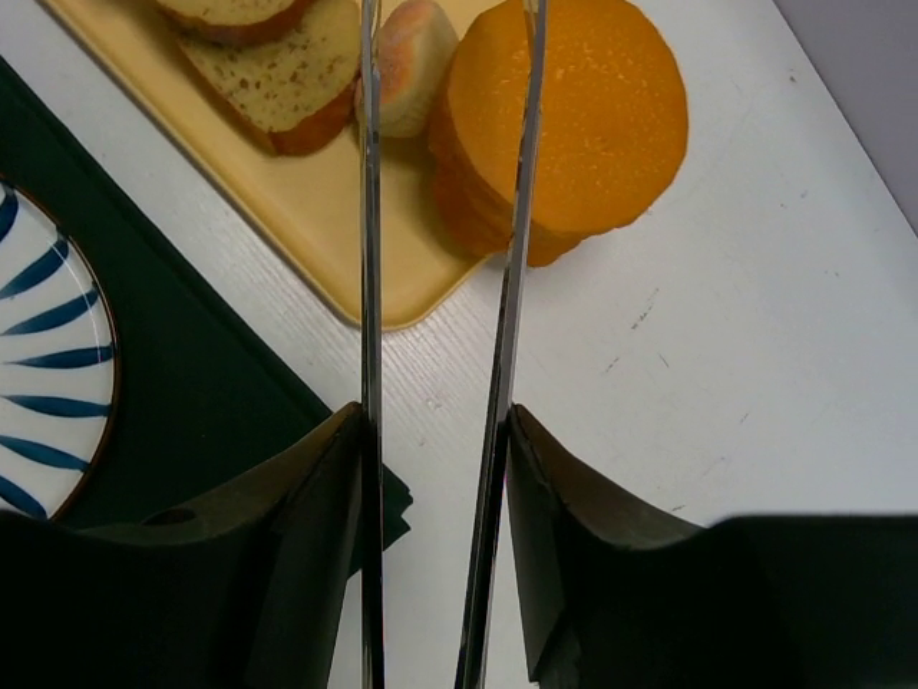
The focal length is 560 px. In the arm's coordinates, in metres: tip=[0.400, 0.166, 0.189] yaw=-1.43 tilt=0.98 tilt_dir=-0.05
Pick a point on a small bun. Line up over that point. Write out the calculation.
Small bun: at (409, 65)
Where the gripper would land: (364, 400)
Gap right in the picture ≈ 0.009 m
Gap up in the picture ≈ 0.154 m
Picture right, in the arm's axes = (cos(yaw), sin(yaw)) = (cos(-1.43), sin(-1.43)) = (0.140, -0.990)
Picture up, in the arm's axes = (-sin(yaw), cos(yaw)) = (0.990, 0.140)
Move = gap right · picture right + gap up · picture up = 0.009 · (0.140, -0.990) + 0.154 · (0.990, 0.140) = (0.154, 0.013) m
New position = tip + move = (0.400, 0.166) + (0.154, 0.013) = (0.554, 0.179) m
Length of the move = √(0.154² + 0.013²) = 0.155 m
Lined up to begin with (within 0.02 m)? 0.155 ≥ 0.02, so no
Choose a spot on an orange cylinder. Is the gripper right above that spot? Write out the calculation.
Orange cylinder: at (588, 115)
Where the gripper would land: (364, 400)
Gap right in the picture ≈ 0.084 m
Gap up in the picture ≈ 0.128 m
Picture right, in the arm's axes = (cos(yaw), sin(yaw)) = (cos(-1.43), sin(-1.43)) = (0.140, -0.990)
Picture up, in the arm's axes = (-sin(yaw), cos(yaw)) = (0.990, 0.140)
Move = gap right · picture right + gap up · picture up = 0.084 · (0.140, -0.990) + 0.128 · (0.990, 0.140) = (0.138, -0.065) m
New position = tip + move = (0.400, 0.166) + (0.138, -0.065) = (0.538, 0.101) m
Length of the move = √(0.138² + (-0.065)²) = 0.153 m
Lined up (within 0.02 m)? 0.153 ≥ 0.02, so no
